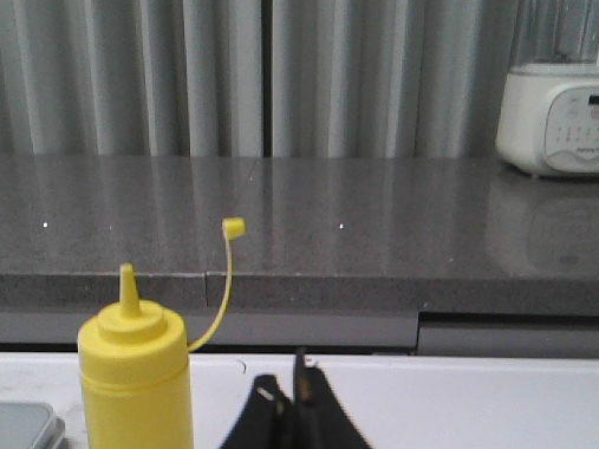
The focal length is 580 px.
Along the gripper's forward direction, how far do the fingertips have left to the bottle? Give it in meters.
Answer: 0.189m
Left or right of the claw is the bottle?
Answer: left
